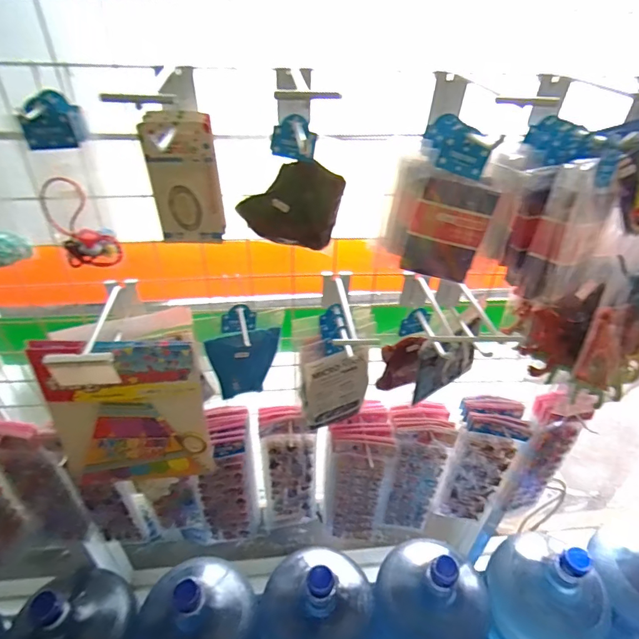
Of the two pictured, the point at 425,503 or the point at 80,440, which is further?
the point at 425,503

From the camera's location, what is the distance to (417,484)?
0.829 meters

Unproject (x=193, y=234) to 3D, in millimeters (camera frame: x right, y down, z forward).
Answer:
(-141, -95, 491)

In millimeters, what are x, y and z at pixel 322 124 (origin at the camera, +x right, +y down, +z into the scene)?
(3, -214, 482)

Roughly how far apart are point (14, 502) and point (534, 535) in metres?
1.223

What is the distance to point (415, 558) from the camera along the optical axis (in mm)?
1113

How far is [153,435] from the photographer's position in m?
0.598

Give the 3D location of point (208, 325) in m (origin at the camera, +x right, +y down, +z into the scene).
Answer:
(-0.156, 0.009, 0.618)

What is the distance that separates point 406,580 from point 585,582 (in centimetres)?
40.4

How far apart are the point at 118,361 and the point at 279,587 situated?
79.7 cm

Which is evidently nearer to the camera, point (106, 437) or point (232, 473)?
point (106, 437)

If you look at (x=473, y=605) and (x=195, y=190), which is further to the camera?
(x=473, y=605)

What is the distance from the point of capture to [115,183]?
0.539 meters

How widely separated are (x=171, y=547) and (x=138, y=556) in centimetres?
10.7

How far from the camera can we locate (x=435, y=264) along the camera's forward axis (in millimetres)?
489

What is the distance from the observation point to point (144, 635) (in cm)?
97.8

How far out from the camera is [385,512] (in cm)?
91.3

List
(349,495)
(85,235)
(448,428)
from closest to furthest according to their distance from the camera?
(85,235) → (448,428) → (349,495)

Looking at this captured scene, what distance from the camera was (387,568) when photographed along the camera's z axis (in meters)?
1.081

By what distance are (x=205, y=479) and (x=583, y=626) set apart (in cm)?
94.1

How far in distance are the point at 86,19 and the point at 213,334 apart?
37.4 cm

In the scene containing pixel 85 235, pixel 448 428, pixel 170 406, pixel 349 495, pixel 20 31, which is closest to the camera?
pixel 20 31

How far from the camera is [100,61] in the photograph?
0.424m
